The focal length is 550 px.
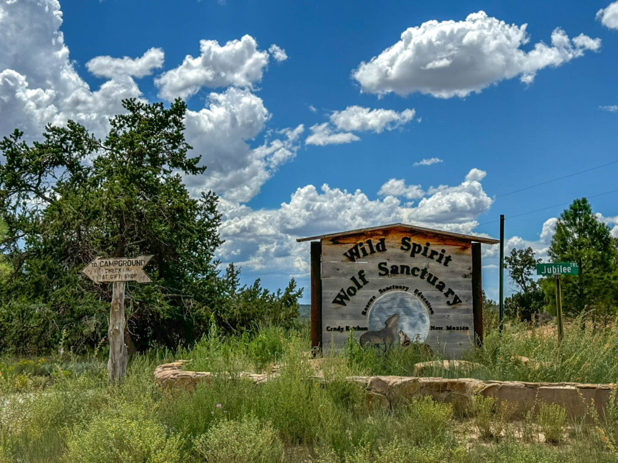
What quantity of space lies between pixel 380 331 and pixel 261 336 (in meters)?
1.98

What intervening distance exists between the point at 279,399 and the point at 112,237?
8.43m

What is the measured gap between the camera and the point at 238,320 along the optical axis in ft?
44.3

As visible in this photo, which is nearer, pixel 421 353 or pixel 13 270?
pixel 421 353

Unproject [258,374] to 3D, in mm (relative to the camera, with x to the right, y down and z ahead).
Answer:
(-661, 1880, 7273)

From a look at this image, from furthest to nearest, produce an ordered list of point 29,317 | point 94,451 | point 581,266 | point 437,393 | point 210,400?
point 581,266 > point 29,317 > point 437,393 > point 210,400 > point 94,451

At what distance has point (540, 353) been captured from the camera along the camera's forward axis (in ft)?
24.7

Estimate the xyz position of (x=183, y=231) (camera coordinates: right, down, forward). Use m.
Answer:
(-3.08, 0.01, 13.58)

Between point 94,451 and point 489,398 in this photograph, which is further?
point 489,398

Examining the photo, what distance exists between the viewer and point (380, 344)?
29.8ft

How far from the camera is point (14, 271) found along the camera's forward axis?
13109 mm

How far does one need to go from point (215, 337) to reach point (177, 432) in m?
3.91

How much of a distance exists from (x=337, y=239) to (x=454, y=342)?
2.67 metres

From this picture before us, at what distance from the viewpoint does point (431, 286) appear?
9.41 metres

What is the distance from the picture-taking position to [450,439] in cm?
517

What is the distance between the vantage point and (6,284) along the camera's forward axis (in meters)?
12.8

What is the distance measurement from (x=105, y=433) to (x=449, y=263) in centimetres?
648

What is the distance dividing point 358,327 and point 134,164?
8.61 m

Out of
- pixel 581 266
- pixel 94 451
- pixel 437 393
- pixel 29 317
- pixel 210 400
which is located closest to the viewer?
pixel 94 451

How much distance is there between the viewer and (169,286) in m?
13.7

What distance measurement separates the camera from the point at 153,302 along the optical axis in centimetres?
1257

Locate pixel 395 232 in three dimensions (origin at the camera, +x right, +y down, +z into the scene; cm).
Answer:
(148, 2, 945)

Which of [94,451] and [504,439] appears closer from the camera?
[94,451]
